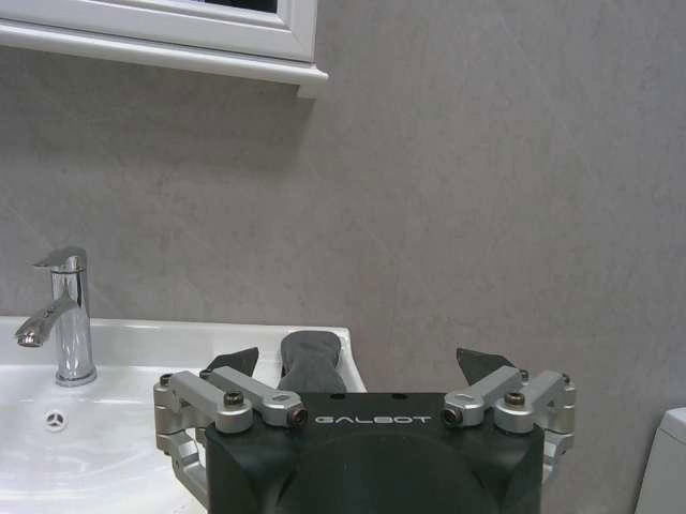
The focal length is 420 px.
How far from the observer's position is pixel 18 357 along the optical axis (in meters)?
0.593

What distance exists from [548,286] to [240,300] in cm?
54.1

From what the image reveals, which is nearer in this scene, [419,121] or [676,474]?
[419,121]

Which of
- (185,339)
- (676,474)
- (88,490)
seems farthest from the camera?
(676,474)

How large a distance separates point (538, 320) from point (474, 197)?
26.5 cm

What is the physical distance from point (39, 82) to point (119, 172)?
15.0 centimetres

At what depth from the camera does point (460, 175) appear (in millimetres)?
680

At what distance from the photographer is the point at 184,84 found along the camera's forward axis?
1.918 feet

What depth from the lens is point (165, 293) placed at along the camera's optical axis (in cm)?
64.3

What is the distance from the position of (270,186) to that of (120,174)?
21.5 cm

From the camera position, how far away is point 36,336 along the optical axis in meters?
0.453

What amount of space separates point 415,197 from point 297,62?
281 millimetres

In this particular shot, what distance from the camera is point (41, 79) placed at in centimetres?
55.4

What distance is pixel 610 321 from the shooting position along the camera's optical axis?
781 mm

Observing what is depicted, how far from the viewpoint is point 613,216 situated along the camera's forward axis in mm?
738

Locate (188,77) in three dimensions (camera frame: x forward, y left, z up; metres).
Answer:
(0.583, 0.212, 0.259)

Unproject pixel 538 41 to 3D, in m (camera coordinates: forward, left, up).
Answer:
(0.654, -0.318, 0.349)

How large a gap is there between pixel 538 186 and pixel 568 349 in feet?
1.044

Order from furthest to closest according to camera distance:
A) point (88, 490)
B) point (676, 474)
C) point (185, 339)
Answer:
point (676, 474), point (185, 339), point (88, 490)

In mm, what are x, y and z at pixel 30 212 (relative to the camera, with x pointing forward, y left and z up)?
(586, 438, 68)

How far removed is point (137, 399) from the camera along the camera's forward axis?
0.557 m
